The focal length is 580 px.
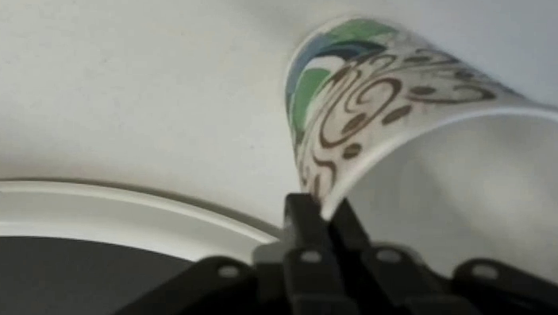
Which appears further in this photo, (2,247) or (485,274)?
(2,247)

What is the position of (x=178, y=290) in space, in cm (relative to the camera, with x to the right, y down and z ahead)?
(-2.0, 2.6, 11.1)

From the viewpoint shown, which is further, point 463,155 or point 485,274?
point 463,155

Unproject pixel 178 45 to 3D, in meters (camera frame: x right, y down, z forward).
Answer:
(-0.042, -0.047, 0.242)

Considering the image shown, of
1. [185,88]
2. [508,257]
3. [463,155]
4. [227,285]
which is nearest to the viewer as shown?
[227,285]

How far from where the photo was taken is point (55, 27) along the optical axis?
0.230 m

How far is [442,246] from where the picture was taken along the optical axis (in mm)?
224

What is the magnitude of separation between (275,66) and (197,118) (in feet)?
0.137

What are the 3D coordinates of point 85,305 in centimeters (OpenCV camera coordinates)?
(-9.8, 7.5, 28.5)

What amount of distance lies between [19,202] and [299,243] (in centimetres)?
16.0

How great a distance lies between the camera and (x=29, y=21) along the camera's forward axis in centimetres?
22.7

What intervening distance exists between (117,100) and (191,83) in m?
0.034

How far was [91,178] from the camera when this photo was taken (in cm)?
26.9

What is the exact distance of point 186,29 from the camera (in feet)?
0.782

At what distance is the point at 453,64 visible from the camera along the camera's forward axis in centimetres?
19.5

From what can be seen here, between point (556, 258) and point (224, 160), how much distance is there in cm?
14.1

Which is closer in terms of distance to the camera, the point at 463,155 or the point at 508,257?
the point at 508,257

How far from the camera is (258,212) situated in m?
0.294

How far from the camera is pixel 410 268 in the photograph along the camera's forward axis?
0.128m

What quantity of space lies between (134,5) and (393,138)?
0.127m

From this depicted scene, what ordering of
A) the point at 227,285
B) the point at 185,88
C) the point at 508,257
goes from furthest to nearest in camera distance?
the point at 185,88, the point at 508,257, the point at 227,285

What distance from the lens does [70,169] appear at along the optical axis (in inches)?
10.45

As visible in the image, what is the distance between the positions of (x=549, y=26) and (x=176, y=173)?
6.85 inches
